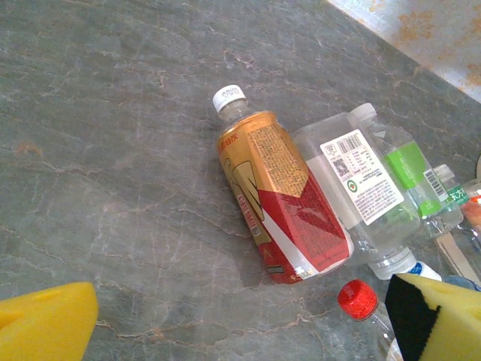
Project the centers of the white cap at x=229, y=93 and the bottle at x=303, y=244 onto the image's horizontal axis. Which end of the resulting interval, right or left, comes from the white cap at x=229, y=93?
left
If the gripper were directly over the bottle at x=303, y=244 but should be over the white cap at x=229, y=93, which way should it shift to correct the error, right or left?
left
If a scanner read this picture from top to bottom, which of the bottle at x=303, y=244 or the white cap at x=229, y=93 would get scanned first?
the white cap
